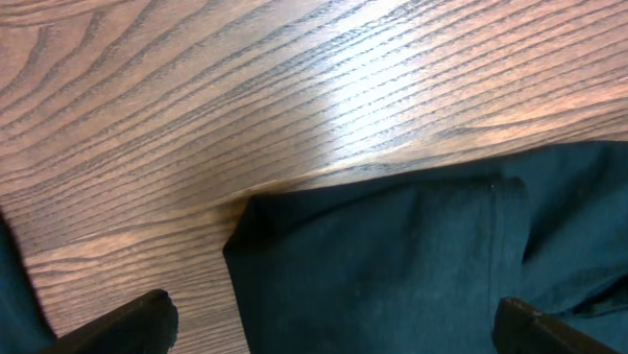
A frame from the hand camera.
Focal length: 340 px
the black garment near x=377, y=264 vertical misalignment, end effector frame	down 5.9cm
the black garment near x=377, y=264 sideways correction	right 2.6cm
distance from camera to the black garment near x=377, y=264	20.4cm
